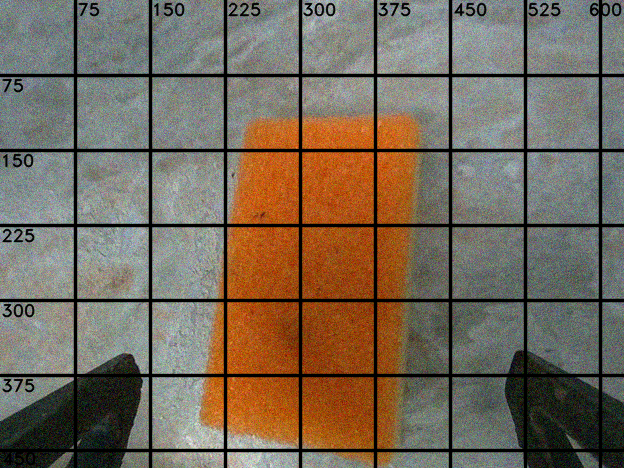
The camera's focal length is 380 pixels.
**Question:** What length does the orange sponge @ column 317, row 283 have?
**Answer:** 4.4 in

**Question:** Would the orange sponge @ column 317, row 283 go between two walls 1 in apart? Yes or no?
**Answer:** no

